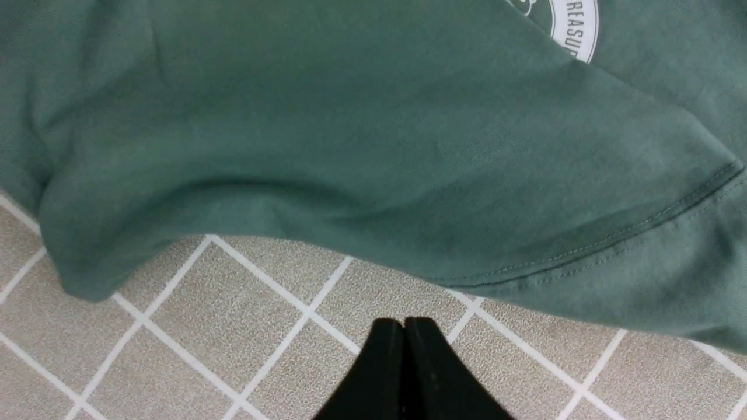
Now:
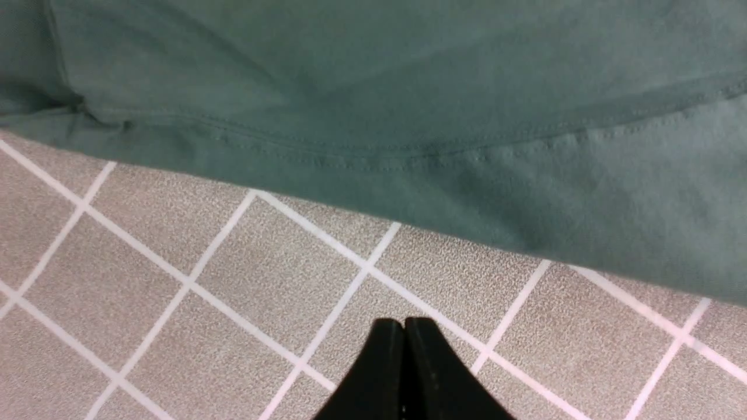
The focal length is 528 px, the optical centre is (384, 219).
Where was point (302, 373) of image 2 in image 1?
[309, 320]
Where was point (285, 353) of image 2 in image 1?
[294, 302]
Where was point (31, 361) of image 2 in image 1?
[61, 300]
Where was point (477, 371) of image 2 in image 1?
[465, 324]
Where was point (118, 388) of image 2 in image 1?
[141, 327]
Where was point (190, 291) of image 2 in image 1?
[211, 243]
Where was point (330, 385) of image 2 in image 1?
[334, 331]
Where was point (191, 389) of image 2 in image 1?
[208, 330]
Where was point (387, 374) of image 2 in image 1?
on the gripper
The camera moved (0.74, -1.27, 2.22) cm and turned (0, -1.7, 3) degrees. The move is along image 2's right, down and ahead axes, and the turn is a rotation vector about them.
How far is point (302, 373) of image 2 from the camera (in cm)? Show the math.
Same point in image 1: (309, 320)
Lens distortion: small
Corrected for the turn = (309, 320) rotated by (0, 1.7, -3) degrees = (330, 323)
Disparity in y = 323 - 373 = -50 px
Pixels from centre = 323 - 219 = 104 px
Depth = (focal length * move down - pixels from centre * move ahead) / disparity = (528 * (-1.27) - 104 * 2.22) / (-50) = (-670.56 - 230.88) / (-50) = -901.44 / (-50) = 18.0 cm
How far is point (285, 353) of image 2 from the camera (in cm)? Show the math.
Same point in image 1: (294, 302)
Lens distortion: small
Corrected for the turn = (294, 302) rotated by (0, 1.7, -3) degrees = (314, 306)
Disparity in y = 306 - 353 = -47 px
Pixels from centre = 306 - 219 = 87 px
Depth = (focal length * move down - pixels from centre * move ahead) / disparity = (528 * (-1.27) - 87 * 2.22) / (-47) = (-670.56 - 193.14) / (-47) = -863.7 / (-47) = 18.4 cm
